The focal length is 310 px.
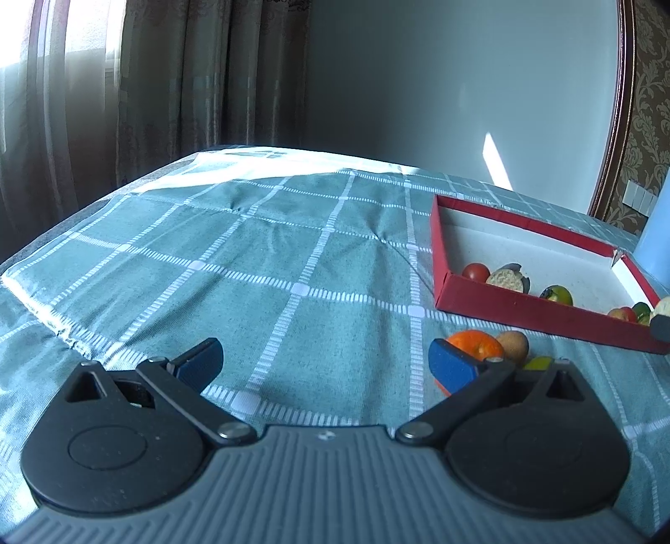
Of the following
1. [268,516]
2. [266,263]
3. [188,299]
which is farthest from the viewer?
[266,263]

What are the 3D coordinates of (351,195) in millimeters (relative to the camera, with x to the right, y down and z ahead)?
(35, -94, 415)

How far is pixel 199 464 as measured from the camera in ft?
0.154

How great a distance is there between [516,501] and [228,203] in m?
0.370

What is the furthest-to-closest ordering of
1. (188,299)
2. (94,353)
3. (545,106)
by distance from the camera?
(545,106) > (188,299) > (94,353)

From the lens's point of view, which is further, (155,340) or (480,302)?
(480,302)

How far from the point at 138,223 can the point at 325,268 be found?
0.212 m

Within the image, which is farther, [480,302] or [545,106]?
[545,106]

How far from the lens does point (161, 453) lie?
48mm

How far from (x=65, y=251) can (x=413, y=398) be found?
1.106 ft

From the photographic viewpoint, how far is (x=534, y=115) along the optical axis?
0.823 m

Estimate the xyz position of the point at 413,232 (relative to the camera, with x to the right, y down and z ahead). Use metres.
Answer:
(0.099, -0.037, 0.341)

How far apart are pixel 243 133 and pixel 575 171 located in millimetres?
1174

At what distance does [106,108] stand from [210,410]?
0.810 meters

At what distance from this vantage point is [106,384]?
0.068 m

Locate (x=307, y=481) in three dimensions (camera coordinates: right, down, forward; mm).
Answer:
(-3, 39, 46)

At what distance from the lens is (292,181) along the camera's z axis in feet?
1.453

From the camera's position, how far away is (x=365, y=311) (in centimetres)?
21.5

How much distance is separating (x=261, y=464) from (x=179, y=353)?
0.138 m

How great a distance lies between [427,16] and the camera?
0.831 metres

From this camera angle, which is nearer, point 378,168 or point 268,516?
point 268,516

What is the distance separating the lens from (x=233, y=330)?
18.9 cm

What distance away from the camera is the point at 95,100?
1.711 feet
